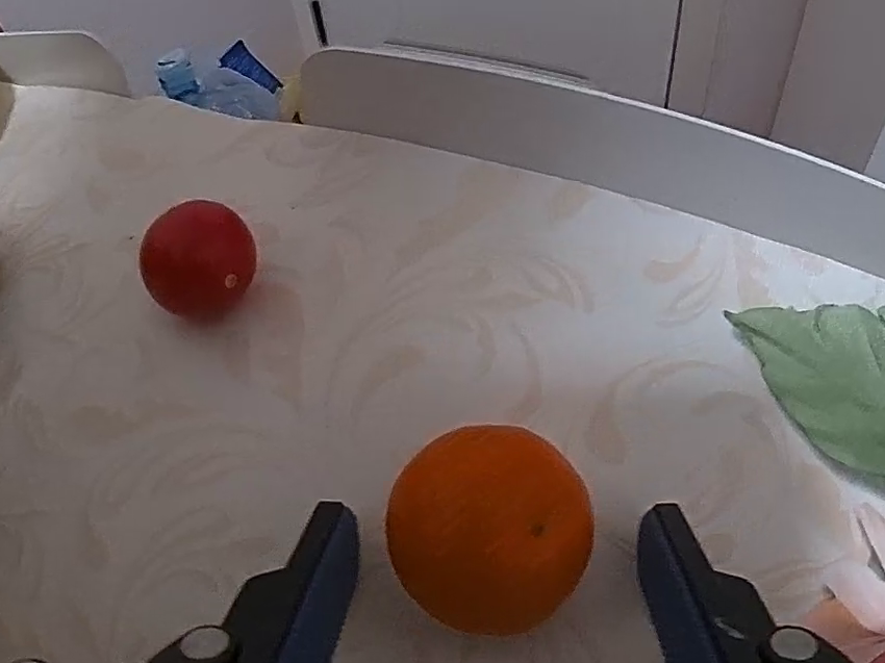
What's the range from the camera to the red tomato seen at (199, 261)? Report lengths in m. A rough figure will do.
~0.14 m

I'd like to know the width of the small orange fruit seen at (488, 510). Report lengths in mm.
~34 mm

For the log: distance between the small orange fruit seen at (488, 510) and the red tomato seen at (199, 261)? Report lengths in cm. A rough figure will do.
~10 cm

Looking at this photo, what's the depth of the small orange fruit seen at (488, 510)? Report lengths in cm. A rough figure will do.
~10 cm

